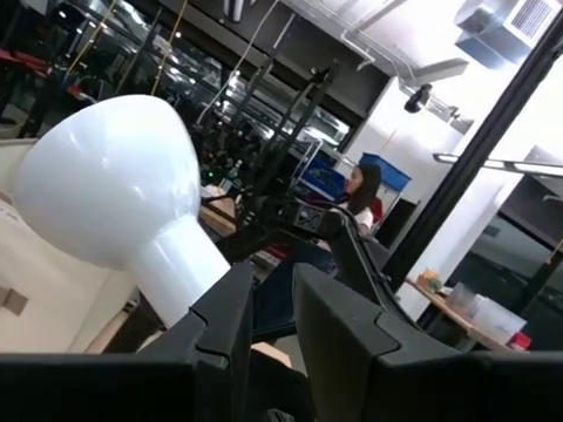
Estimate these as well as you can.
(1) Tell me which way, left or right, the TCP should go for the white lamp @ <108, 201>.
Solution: left
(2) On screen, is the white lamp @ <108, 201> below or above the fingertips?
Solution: above
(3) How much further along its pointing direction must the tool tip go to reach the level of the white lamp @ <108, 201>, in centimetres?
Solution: 11.4
